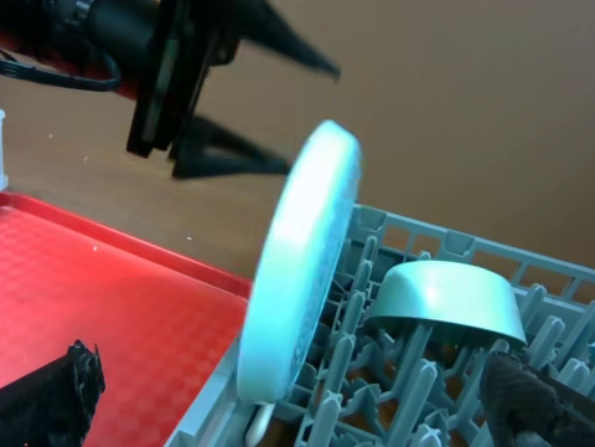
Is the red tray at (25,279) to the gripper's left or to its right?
left
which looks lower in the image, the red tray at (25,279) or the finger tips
the finger tips
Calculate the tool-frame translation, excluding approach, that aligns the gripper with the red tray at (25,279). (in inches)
10.3 to the left, 5.6 down
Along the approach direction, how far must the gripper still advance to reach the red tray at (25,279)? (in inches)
10.2
